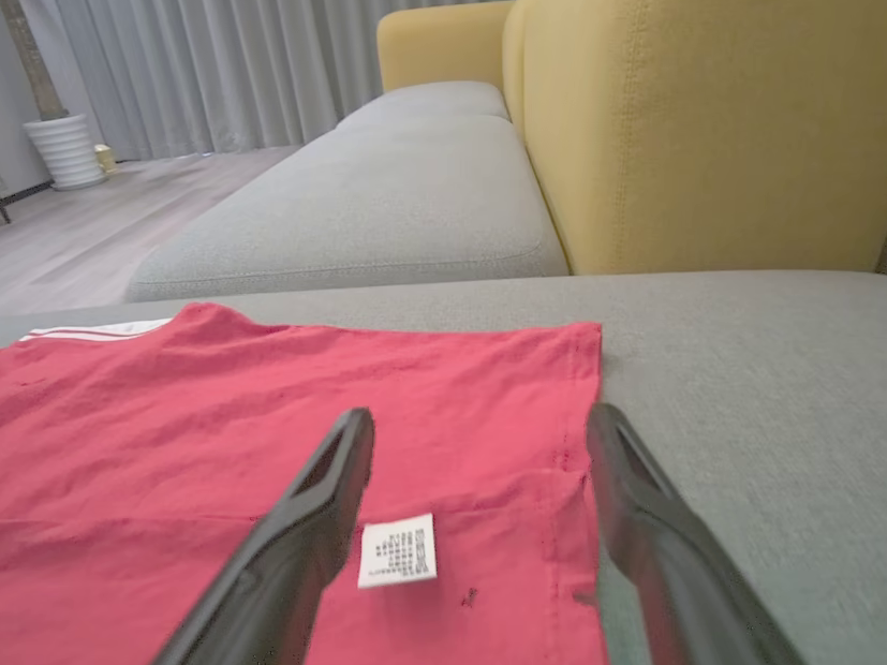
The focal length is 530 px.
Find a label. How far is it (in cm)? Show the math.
Position in the image: (396, 551)
Edge pixels: (362, 555), (434, 546)
Apparent size = √((434 − 362)² + (555 − 546)²) = 73 px
Physical size ≈ 2.6 cm
Depth = focal length × physical size ÷ apparent size = 530 × 2.6 ÷ 73 = 18.9 cm
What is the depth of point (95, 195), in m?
2.804
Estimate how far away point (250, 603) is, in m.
0.067
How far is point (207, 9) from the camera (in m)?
3.219
